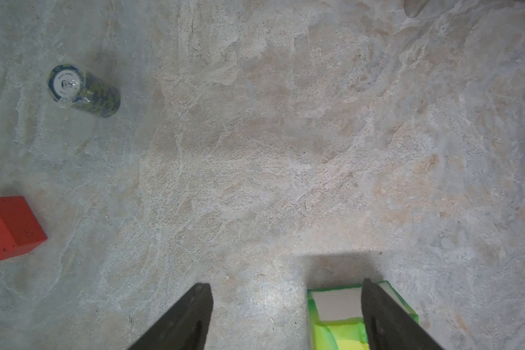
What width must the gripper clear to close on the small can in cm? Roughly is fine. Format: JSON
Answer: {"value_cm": 4}
